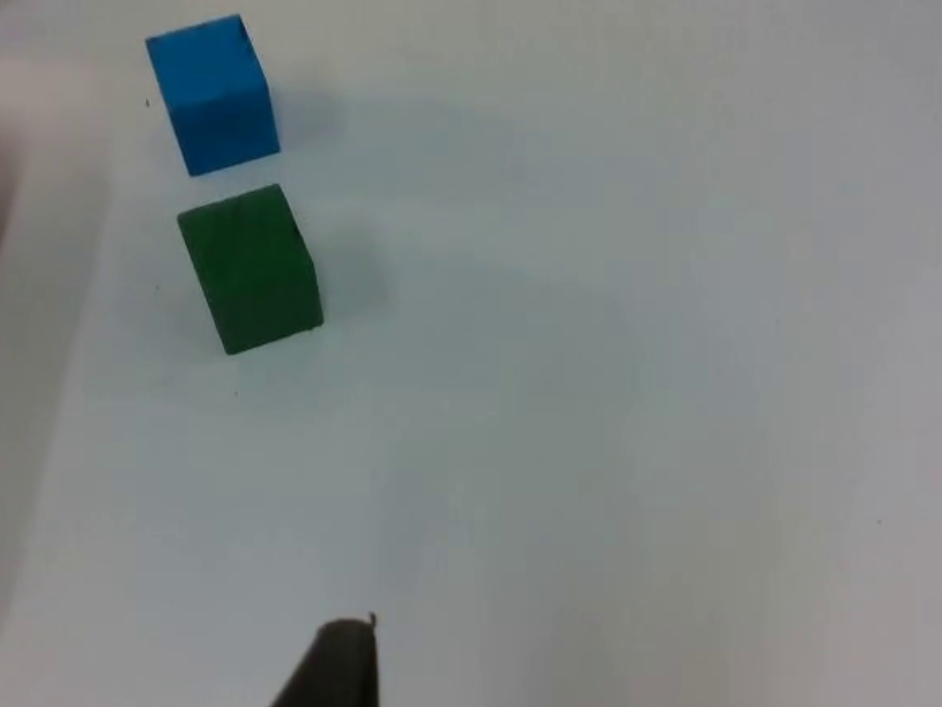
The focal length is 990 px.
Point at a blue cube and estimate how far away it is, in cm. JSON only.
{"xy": [211, 77], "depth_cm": 47.4}
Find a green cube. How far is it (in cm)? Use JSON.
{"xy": [250, 259], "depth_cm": 43.0}
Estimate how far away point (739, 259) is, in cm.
48.8
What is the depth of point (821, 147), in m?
0.519
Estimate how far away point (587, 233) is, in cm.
49.5
